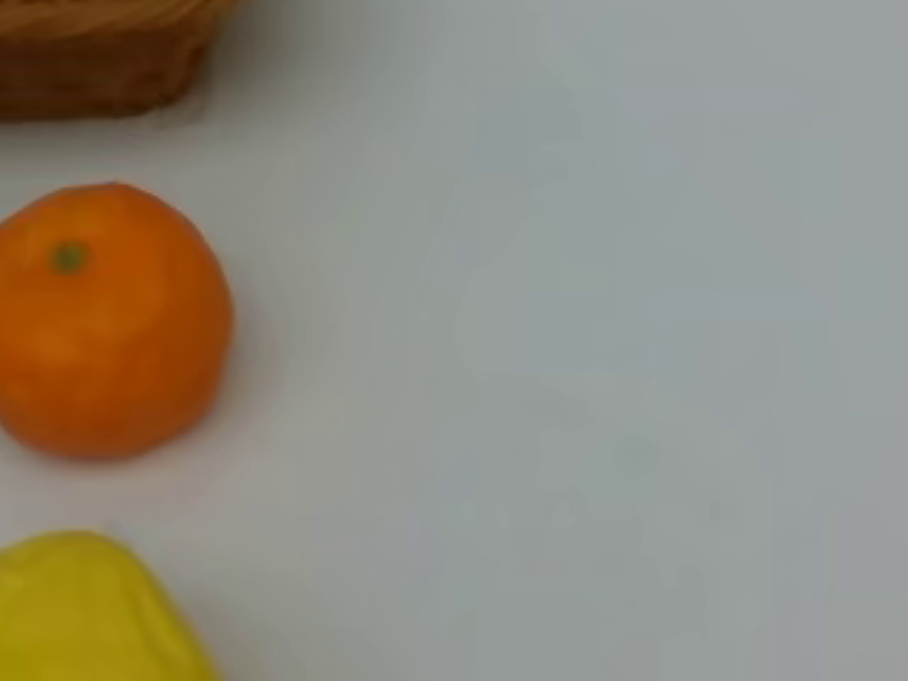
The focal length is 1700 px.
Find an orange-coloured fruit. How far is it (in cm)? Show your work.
Location: (89, 330)
Edges: (35, 206), (154, 444)
Size in pixels = sqrt((154 - 35)^2 + (444 - 206)^2) = 266 px
True size: about 6.8 cm
Depth = focal length * true size / size in pixels = 1700 * 6.8 / 266 = 43.5 cm
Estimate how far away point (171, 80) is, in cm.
52.3
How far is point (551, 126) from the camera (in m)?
0.527
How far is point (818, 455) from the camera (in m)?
0.436
